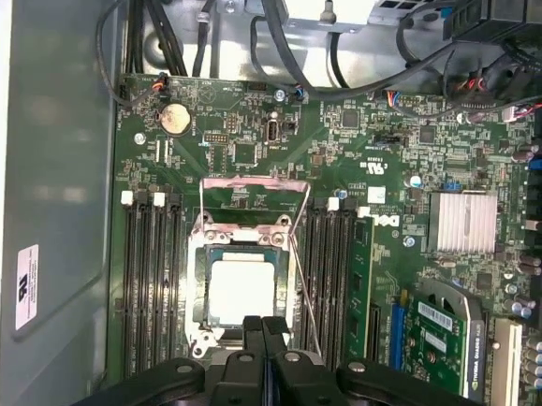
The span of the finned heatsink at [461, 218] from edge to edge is 0.046 meters.
